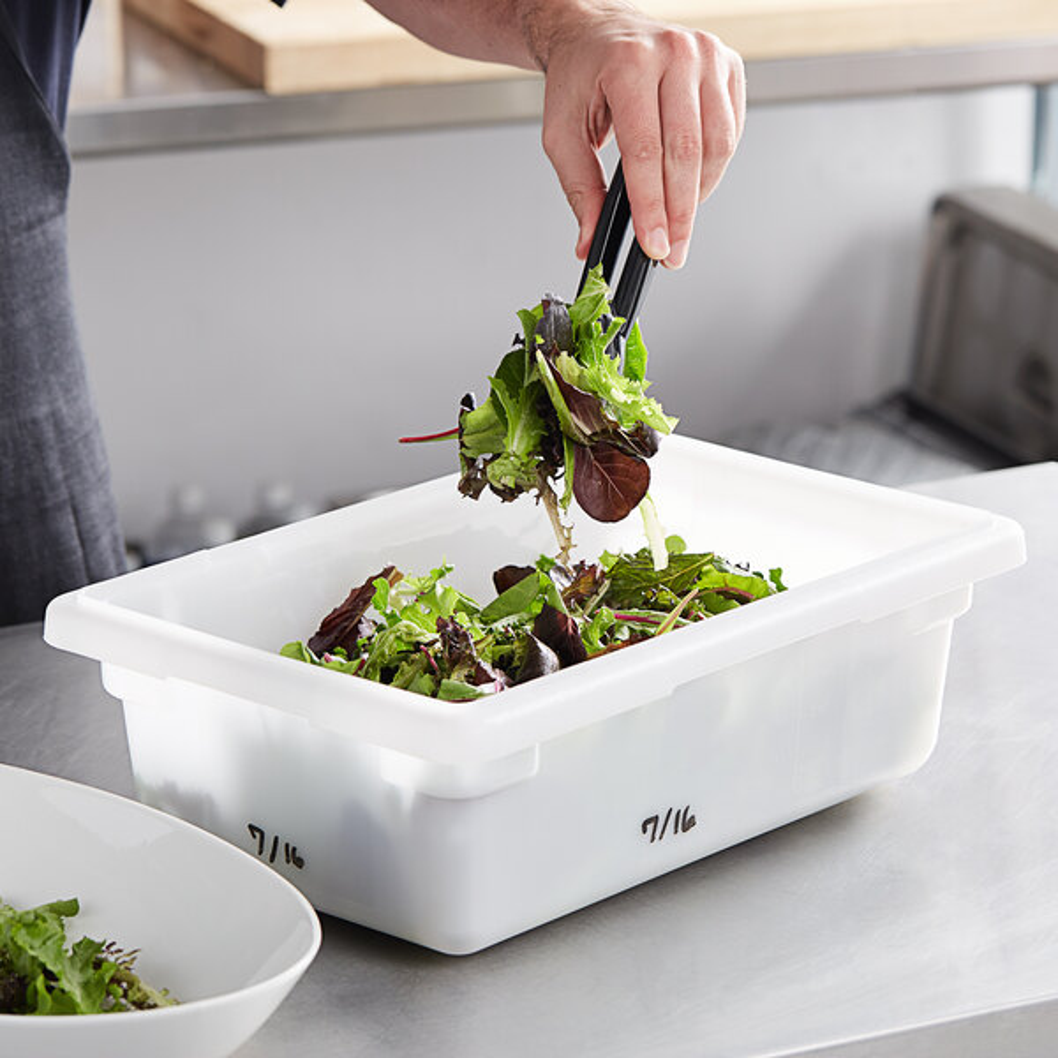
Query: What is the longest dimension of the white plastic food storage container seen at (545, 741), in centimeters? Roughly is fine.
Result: Roughly 44 centimeters at its longest.
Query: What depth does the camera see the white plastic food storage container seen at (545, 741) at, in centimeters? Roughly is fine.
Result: Looks like 131 centimeters.
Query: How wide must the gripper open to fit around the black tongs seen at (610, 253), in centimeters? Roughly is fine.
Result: Just about 4 centimeters.
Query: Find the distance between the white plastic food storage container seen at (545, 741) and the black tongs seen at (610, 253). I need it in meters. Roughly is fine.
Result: roughly 0.38 meters
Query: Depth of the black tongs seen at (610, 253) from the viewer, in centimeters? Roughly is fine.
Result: Roughly 160 centimeters from the viewpoint.
